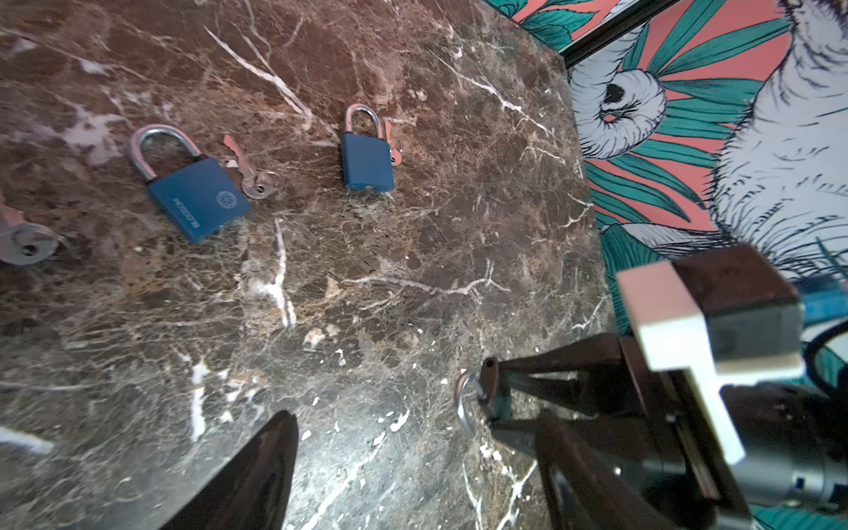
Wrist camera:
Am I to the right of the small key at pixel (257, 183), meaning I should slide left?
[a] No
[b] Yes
[b] Yes
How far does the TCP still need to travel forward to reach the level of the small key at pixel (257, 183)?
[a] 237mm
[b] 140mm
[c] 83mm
[b] 140mm
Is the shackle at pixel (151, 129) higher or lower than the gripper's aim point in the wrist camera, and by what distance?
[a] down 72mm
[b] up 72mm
[b] up 72mm
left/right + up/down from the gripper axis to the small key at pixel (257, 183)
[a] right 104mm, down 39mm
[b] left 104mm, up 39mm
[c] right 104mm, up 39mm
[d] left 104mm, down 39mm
[b] left 104mm, up 39mm
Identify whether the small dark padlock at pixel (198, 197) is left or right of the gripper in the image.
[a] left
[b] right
[a] left
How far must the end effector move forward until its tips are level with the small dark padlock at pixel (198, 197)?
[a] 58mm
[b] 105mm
[b] 105mm
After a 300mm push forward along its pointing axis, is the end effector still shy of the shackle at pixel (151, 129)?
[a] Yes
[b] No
[b] No
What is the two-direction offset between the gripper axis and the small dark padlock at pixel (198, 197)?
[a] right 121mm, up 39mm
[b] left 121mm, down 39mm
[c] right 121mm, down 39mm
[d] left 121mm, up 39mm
[d] left 121mm, up 39mm
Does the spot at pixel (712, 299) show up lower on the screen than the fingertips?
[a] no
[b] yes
[a] no
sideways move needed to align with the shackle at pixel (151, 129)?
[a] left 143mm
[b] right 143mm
[a] left 143mm
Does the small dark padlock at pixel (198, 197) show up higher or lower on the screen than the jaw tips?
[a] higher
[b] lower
[a] higher
